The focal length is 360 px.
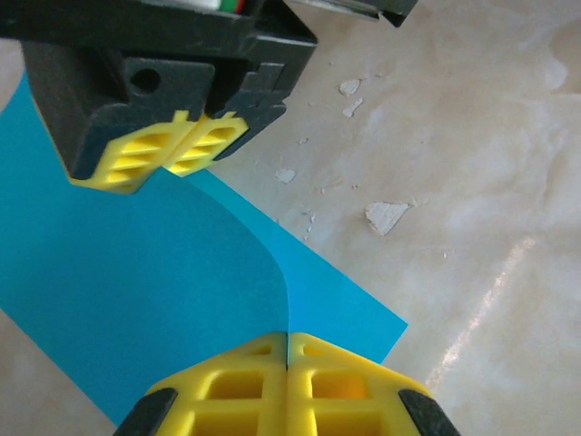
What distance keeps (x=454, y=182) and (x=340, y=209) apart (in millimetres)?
46

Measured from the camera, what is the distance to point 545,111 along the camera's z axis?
14.3 centimetres

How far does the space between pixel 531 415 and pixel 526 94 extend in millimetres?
123

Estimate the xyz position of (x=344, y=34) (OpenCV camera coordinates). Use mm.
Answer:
(26, -82, 157)

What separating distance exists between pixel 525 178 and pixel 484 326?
0.060 metres

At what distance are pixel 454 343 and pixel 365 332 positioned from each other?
3.3cm

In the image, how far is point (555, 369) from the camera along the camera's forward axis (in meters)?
0.127

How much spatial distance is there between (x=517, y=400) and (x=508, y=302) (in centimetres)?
3.4

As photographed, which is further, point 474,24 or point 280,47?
point 474,24

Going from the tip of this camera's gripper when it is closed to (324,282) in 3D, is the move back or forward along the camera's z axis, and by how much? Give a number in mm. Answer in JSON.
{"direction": "forward", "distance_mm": 43}

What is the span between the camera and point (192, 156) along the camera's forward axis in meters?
0.112

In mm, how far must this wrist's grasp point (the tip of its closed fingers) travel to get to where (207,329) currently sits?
43

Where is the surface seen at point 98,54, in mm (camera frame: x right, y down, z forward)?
(-38, -34, 72)

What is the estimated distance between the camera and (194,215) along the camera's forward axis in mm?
126

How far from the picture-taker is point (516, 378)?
127 mm

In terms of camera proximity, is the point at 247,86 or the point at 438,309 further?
the point at 438,309

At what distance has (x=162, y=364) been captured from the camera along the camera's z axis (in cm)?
13.0

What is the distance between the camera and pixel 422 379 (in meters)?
0.129

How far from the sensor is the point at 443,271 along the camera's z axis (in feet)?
0.445

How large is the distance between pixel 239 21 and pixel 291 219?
0.089 m

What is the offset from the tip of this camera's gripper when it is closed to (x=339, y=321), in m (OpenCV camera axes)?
(0.020, 0.003, 0.039)

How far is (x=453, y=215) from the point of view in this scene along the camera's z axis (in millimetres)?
139

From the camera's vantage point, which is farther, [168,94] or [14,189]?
[14,189]

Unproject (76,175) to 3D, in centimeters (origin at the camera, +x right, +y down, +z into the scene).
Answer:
(-5.5, -1.2, 9.4)

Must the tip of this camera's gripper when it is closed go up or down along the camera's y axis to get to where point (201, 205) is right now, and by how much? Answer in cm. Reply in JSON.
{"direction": "up", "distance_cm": 4.0}
